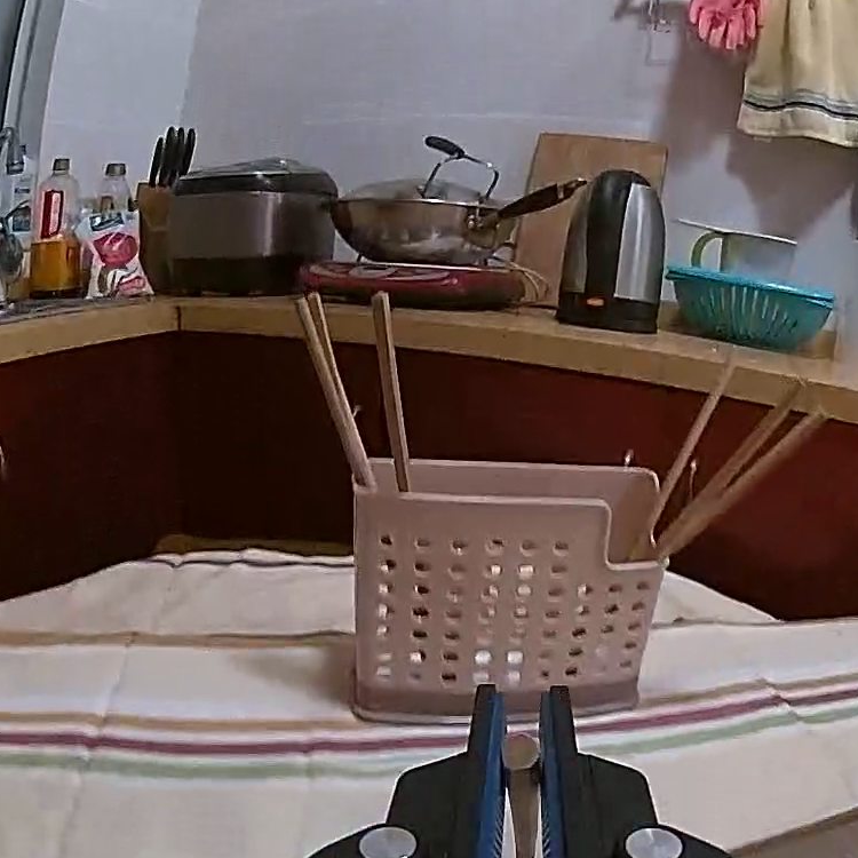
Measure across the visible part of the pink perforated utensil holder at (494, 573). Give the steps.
Real size ≈ 17.6 cm
Edge pixels: (355, 589), (657, 591)
Size in the image = √((657 - 355)² + (591 - 589)²) = 302 px
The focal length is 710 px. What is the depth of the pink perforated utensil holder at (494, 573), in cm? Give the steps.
Depth = focal length × real size / size in the image = 710 × 17.6 / 302 = 41.4 cm
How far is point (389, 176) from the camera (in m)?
1.330
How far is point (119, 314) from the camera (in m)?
0.803
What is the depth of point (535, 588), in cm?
39.1
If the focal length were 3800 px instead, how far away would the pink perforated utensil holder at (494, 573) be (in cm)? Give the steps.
Depth = focal length × real size / size in the image = 3800 × 17.6 / 302 = 221.5 cm
